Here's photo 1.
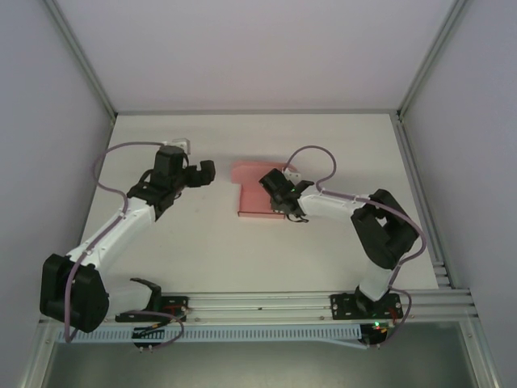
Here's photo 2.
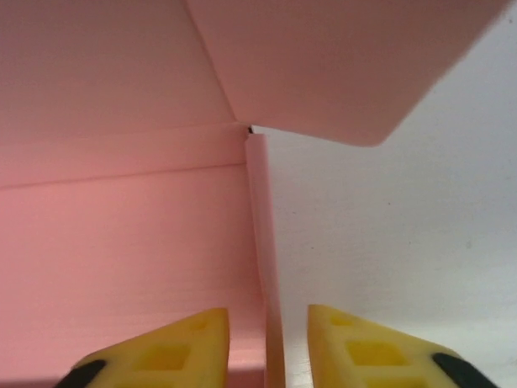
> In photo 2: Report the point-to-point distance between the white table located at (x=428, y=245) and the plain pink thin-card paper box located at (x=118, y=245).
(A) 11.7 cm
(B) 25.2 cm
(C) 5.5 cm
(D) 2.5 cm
A
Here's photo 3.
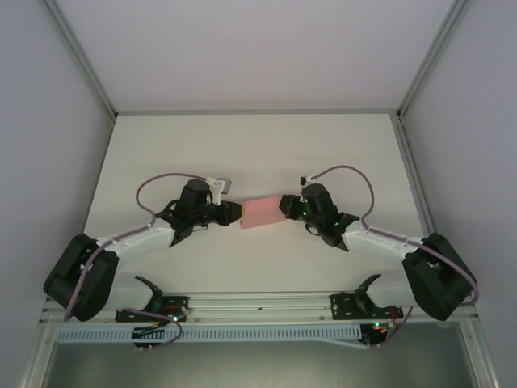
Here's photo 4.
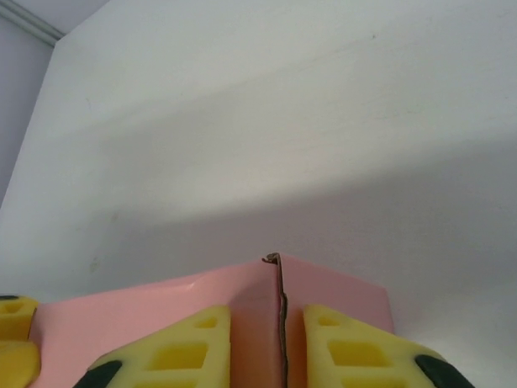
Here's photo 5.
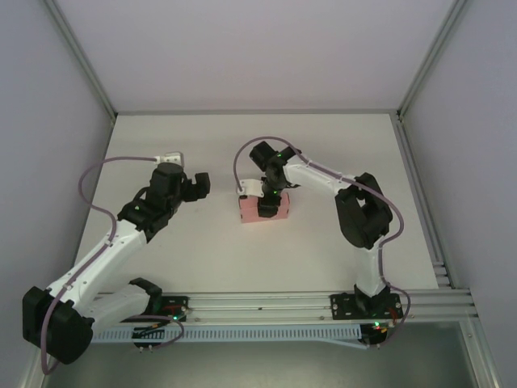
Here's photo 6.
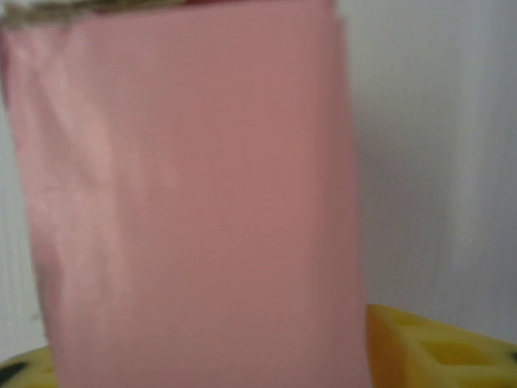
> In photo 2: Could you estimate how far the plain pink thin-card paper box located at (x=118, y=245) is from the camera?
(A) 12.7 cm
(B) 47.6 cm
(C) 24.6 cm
A
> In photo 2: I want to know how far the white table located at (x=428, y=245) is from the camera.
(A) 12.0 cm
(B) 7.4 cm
A
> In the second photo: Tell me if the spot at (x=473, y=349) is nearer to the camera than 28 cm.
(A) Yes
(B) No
A
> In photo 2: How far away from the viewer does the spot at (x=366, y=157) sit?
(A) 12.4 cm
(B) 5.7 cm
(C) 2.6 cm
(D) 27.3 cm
A
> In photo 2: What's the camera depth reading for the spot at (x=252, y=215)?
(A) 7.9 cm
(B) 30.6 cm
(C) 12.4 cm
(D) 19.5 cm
C
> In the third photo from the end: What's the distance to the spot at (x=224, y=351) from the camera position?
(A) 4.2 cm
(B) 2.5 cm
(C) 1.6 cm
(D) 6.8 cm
D
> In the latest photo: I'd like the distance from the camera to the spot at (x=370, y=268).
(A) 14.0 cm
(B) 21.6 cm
A
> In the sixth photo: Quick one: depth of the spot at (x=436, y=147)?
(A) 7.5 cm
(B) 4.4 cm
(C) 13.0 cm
C
